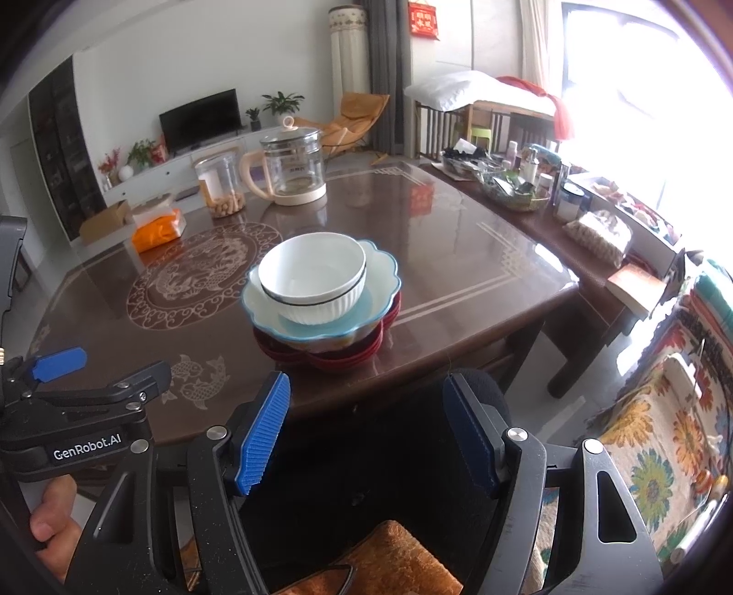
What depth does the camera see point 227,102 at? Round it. 83 in
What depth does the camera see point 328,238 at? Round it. 13 in
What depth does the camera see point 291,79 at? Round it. 87 in
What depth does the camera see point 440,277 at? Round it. 17 in
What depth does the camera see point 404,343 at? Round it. 14 in
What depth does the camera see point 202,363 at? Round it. 13 in
